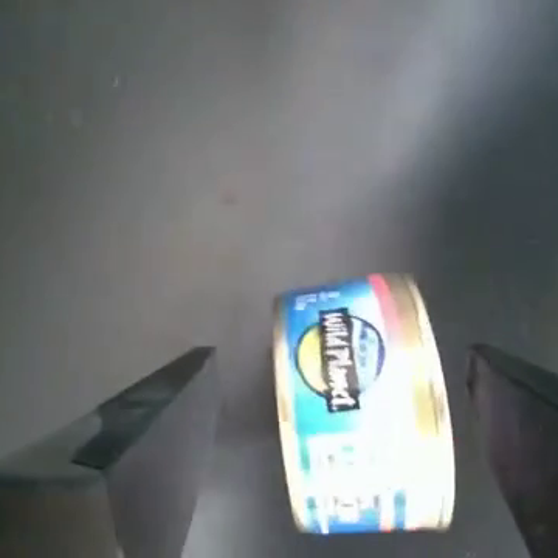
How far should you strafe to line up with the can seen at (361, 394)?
0.4 centimeters to the right
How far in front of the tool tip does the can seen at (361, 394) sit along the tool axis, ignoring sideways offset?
1.0 centimeters
